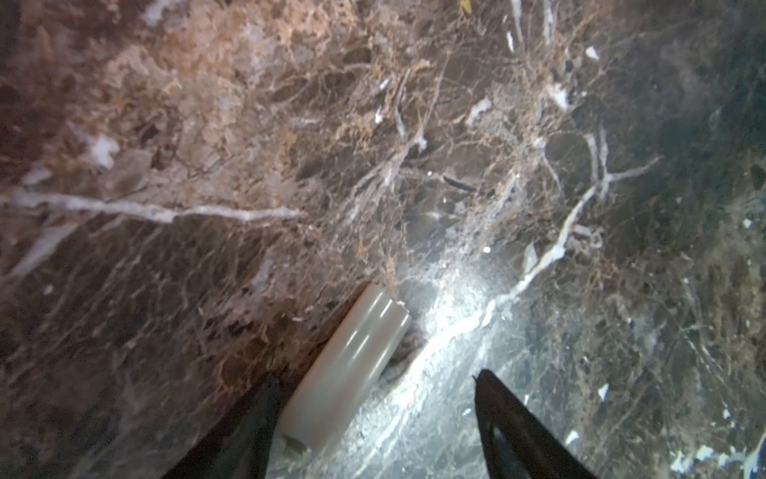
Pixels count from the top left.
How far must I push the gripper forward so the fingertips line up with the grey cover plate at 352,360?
0.7 cm

